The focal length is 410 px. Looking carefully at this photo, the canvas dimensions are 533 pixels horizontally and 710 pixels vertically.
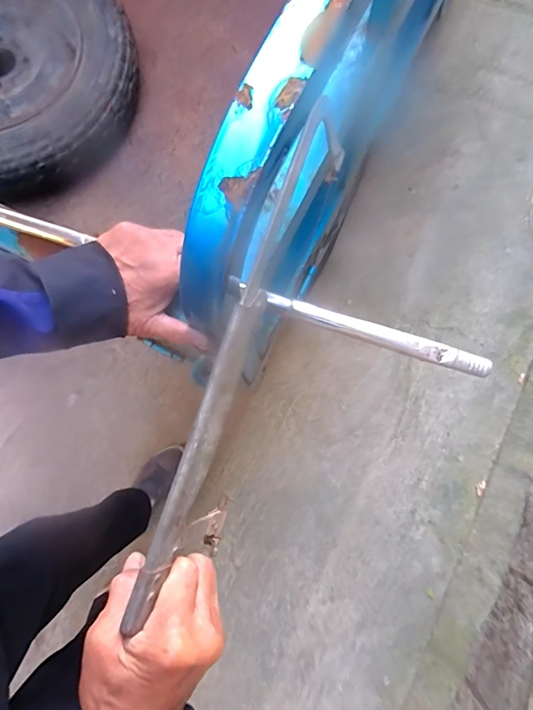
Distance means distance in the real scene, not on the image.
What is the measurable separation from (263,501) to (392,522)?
371 millimetres

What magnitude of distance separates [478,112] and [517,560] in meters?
1.420

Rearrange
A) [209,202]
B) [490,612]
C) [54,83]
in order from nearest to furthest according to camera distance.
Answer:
[209,202]
[54,83]
[490,612]

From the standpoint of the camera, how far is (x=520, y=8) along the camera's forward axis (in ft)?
4.972

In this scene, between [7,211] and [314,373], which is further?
[314,373]

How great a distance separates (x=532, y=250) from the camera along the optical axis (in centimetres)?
133.0

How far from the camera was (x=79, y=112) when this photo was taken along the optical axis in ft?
2.216

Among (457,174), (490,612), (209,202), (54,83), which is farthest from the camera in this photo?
(457,174)

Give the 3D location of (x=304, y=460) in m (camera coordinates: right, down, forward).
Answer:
(0.112, 0.307, 1.189)

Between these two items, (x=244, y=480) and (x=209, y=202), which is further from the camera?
(x=244, y=480)

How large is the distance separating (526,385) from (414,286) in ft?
1.464

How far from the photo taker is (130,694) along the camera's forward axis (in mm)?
241

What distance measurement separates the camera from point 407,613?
3.613 ft

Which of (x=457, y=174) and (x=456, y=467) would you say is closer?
(x=456, y=467)

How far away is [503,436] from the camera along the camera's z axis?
1.202 metres

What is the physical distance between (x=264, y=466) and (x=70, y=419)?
0.602 metres

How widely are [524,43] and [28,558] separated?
2.148 m

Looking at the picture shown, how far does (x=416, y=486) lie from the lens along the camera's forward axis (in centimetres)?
117.8

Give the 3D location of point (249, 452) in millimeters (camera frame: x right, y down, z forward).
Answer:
(-51, 290, 1205)

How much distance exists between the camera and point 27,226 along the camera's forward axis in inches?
16.19

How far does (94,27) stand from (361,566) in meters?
1.357

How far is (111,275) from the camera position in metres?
0.357

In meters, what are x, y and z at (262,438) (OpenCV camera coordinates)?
(-0.011, 0.247, 1.213)
